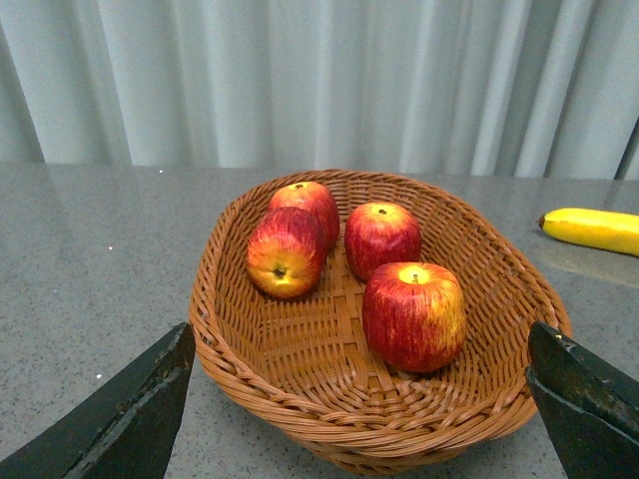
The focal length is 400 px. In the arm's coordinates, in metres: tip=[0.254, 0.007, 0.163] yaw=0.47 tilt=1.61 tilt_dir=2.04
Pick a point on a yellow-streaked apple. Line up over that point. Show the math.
Yellow-streaked apple: pixel (413, 316)
Spot straight below the gripper: below the picture
Error right in the picture ~ 0.049 m
Error up in the picture ~ 0.109 m
Picture right, in the arm's axes = (cos(yaw), sin(yaw)) = (cos(0.47), sin(0.47)) = (0.892, 0.453)
Picture up, in the arm's axes = (-sin(yaw), cos(yaw)) = (-0.453, 0.892)
Move = error right * picture right + error up * picture up = 0.049 * (0.892, 0.453) + 0.109 * (-0.453, 0.892) = (-0.006, 0.119) m
Target = tip + move = (0.254, 0.007) + (-0.006, 0.119) = (0.248, 0.126) m
Length of the move = sqrt((-0.006)**2 + 0.119**2) = 0.119 m
Lined up already (within 0.02 m)? 0.119 >= 0.02, so no
